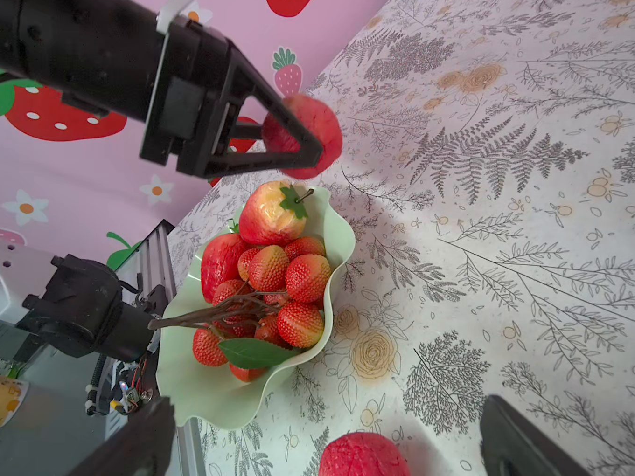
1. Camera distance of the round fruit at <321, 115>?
Looks like 21.5cm.
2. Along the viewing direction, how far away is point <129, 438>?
It's about 7.7cm away.
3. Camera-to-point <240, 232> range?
It's roughly 32.9cm from the lens.
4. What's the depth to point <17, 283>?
32.2cm or so.
